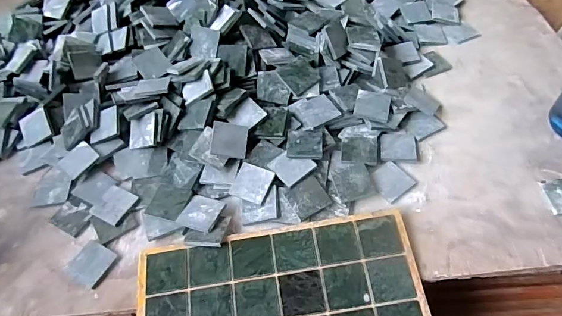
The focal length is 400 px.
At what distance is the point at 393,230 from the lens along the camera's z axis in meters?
0.478

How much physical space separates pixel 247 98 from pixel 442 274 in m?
0.357

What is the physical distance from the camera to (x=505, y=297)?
53.6cm

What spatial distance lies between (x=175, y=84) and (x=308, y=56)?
20.9 centimetres

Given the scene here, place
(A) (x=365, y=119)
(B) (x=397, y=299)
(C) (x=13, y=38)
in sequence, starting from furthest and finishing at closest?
1. (C) (x=13, y=38)
2. (A) (x=365, y=119)
3. (B) (x=397, y=299)

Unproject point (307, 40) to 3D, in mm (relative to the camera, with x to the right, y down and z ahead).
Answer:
(43, -185, 633)

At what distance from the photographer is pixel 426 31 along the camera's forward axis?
69.6cm

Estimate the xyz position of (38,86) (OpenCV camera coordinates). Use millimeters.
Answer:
(-370, -109, 624)

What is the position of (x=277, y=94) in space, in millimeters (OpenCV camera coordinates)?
(-5, -96, 607)

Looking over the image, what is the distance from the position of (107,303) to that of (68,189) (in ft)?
0.590

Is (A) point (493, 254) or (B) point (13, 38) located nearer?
(A) point (493, 254)

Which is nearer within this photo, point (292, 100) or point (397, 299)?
point (397, 299)

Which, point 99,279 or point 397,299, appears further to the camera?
point 99,279

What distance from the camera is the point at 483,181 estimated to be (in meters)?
0.521

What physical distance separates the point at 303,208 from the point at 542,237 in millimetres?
288

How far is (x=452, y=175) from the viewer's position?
53.1cm

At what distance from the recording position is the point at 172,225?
0.518 m

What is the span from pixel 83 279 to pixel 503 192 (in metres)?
0.540

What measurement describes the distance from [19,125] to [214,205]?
33.7cm

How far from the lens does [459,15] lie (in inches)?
27.76

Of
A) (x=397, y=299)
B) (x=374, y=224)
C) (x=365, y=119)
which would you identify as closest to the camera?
(x=397, y=299)

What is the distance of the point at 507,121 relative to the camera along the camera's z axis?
1.881 ft

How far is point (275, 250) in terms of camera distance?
48.3 cm
